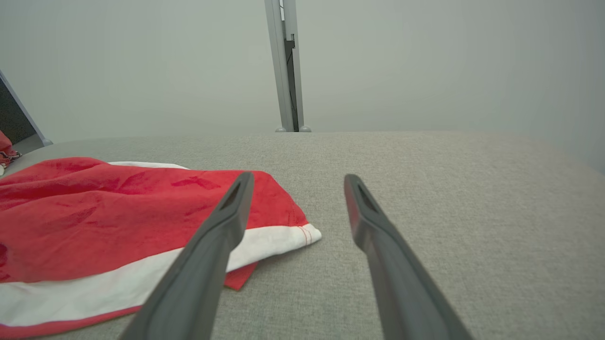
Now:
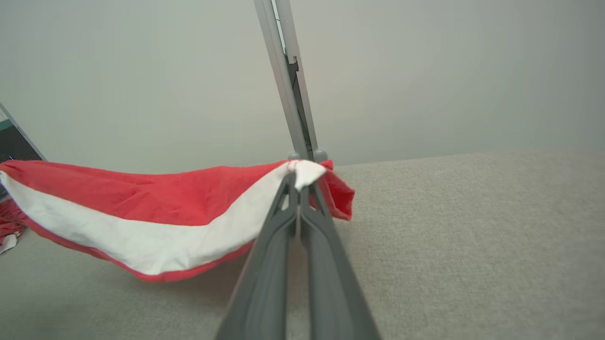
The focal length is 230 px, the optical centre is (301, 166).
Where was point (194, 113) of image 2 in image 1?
[189, 78]
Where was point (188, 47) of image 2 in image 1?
[191, 12]
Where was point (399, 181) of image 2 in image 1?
[373, 141]
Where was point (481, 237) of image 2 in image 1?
[431, 176]
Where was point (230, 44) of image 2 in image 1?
[233, 14]
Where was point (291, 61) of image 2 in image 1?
[288, 38]
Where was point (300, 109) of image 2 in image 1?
[292, 86]
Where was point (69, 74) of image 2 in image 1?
[65, 23]
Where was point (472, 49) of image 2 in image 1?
[449, 49]
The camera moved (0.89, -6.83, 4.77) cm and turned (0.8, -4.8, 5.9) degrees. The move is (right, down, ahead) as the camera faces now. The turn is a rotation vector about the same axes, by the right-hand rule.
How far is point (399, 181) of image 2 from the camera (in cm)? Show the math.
Same point in image 1: (373, 141)
Lens distortion: small
With the camera's turn undone = (373, 141) rotated by (-0.8, 4.8, -5.9) degrees = (392, 135)
Parallax in y = 135 - 181 = -46 px
Pixels from centre = 135 - 166 = -31 px
Depth = (focal length * move down - pixels from centre * move ahead) / parallax = (230 * (-6.83) - (-31) * 4.77) / (-46) = (-1570.9 - (-147.87)) / (-46) = -1423.03 / (-46) = 30.9 cm
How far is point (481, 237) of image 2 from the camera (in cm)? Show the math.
Same point in image 1: (431, 176)
Lens distortion: small
With the camera's turn undone = (431, 176) rotated by (-0.8, 4.8, -5.9) degrees = (458, 165)
Parallax in y = 165 - 237 = -72 px
Pixels from centre = 165 - 166 = -1 px
Depth = (focal length * move down - pixels from centre * move ahead) / parallax = (230 * (-6.83) - (-1) * 4.77) / (-72) = (-1570.9 - (-4.77)) / (-72) = -1566.13 / (-72) = 21.8 cm
